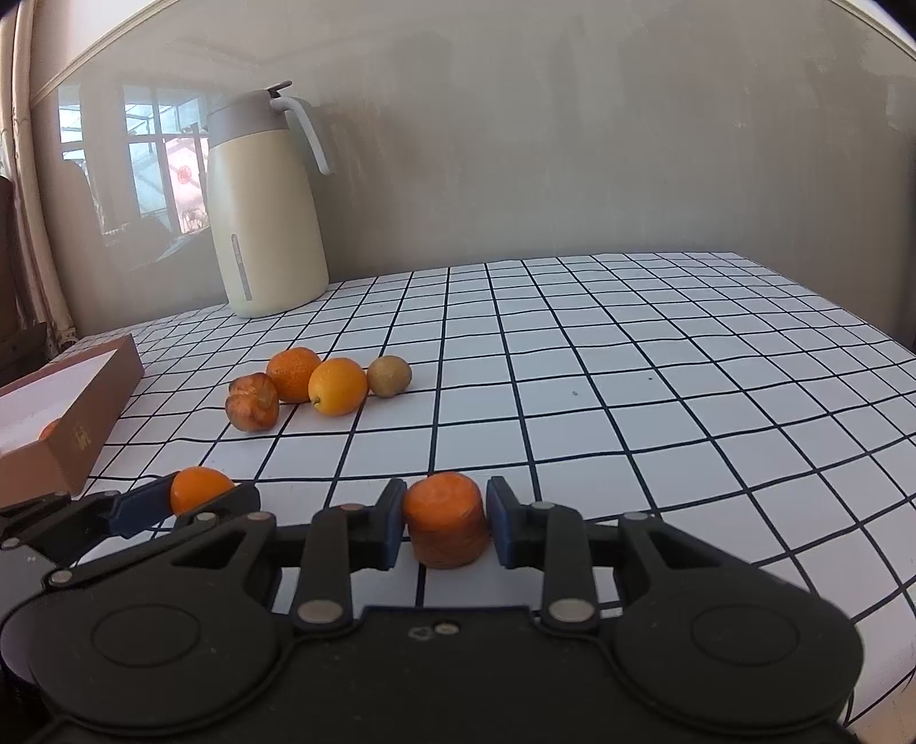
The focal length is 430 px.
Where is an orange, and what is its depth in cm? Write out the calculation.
Location: (338, 386)
Edges: (308, 386), (367, 386)
Apparent size = 367 − 308 = 59 px
Actual size ≈ 3.5 cm
Depth = focal length × actual size ÷ apparent size = 430 × 3.5 ÷ 59 = 25.5 cm
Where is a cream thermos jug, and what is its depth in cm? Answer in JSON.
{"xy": [262, 205], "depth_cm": 40.9}
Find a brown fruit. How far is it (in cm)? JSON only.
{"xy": [252, 404], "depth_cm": 23.2}
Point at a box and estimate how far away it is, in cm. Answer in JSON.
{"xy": [87, 388], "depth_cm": 24.0}
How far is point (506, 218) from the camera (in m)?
0.53
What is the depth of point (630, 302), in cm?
36.3
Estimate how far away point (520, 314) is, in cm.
36.6
